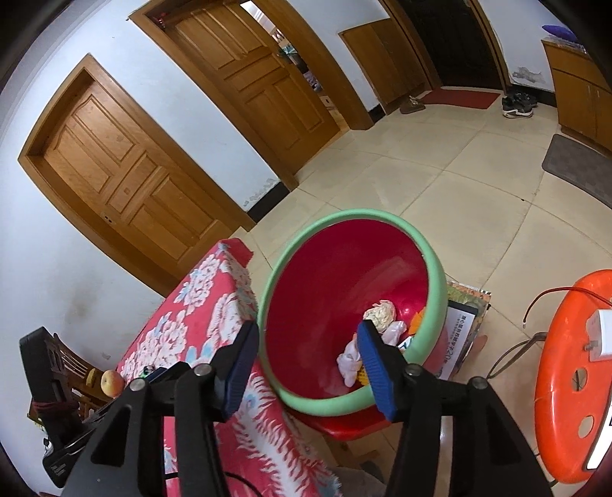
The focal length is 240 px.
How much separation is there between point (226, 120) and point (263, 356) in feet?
5.146

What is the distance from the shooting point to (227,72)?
1.273 meters

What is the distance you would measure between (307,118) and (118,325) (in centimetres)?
256.7

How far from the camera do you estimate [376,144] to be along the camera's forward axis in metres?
1.494

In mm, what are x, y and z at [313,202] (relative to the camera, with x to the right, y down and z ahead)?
(41, -412, 1485)

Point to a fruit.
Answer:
[111, 384]

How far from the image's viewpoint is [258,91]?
1.484m

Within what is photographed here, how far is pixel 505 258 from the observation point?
0.577 metres

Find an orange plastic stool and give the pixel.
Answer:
[570,382]

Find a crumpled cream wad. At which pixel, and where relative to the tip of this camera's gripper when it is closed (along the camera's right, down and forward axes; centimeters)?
(381, 313), offset (14.0, 5.4, 29.4)

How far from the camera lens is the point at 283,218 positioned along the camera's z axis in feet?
5.174

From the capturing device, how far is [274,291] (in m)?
0.341

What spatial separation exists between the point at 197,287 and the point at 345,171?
136.2cm

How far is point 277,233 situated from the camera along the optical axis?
1.501 metres

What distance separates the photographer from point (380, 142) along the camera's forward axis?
148.0cm

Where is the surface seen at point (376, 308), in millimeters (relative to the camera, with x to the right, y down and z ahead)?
(138, 84, 446)

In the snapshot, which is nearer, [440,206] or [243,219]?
[440,206]

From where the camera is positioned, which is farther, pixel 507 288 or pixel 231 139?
pixel 231 139

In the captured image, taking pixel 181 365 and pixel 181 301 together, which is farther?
pixel 181 301

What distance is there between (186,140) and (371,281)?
1502mm
